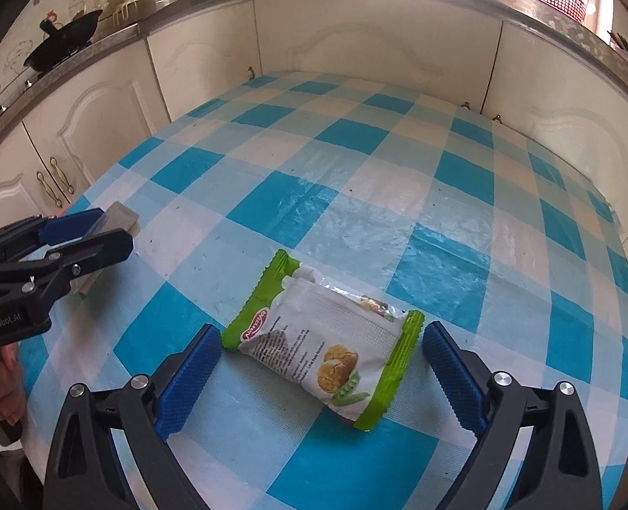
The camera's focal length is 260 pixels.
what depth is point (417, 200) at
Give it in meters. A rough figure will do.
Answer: Looks like 0.17 m.
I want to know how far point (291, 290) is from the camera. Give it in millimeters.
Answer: That's 110 mm.
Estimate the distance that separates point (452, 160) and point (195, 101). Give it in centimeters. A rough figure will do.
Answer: Somewhere around 65 cm.
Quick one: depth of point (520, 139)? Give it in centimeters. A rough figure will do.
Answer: 25 cm.
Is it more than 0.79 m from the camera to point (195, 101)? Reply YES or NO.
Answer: NO
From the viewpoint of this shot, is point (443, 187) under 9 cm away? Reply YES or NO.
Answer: NO
